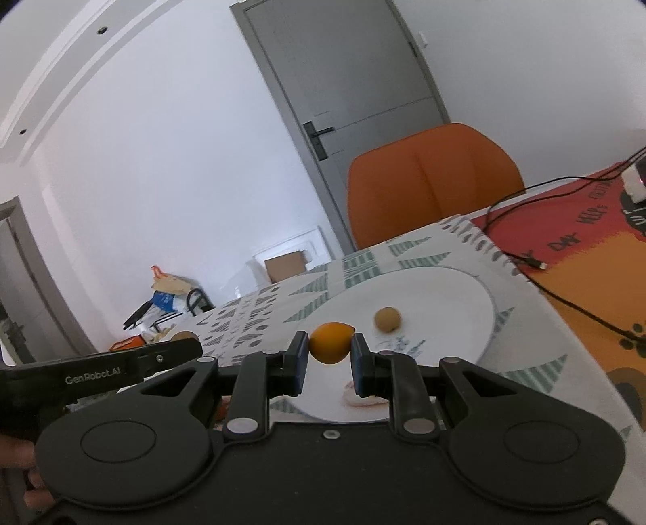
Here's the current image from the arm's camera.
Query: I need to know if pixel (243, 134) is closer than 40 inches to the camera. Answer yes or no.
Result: no
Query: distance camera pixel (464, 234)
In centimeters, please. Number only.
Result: 41.7
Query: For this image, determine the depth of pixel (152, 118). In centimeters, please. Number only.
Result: 153.1
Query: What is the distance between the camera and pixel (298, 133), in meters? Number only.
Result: 1.569
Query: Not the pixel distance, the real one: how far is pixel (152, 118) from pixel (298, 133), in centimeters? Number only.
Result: 100.0
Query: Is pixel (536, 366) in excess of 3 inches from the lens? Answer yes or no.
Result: yes
